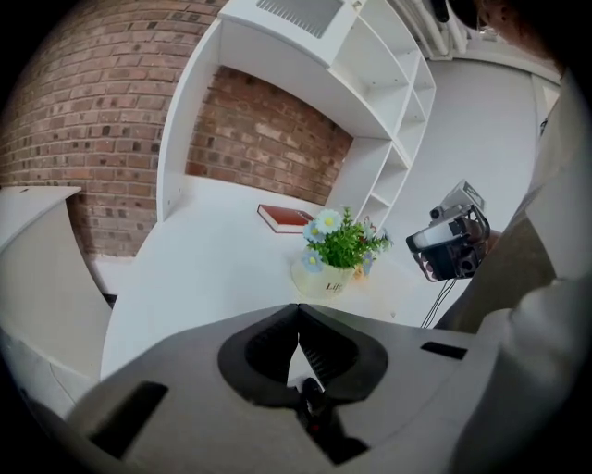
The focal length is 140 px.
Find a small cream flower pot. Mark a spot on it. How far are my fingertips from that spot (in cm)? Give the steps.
Where the fingertips would meet: pixel (306, 300), depth: about 11.0 cm
Small cream flower pot: pixel (326, 283), depth: about 25.5 cm
Ahead = object depth - fingertip depth = 25.5 - 11.0 = 14.5 cm
Right of the fingertips: about 4.8 cm
Down from the fingertips: about 3.8 cm
Total distance = sqrt(ahead^2 + right^2 + down^2) = sqrt(14.5^2 + 4.8^2 + 3.8^2) = 15.7 cm
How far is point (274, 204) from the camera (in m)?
0.650
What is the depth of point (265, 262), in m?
0.315
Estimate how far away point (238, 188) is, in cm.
53.7
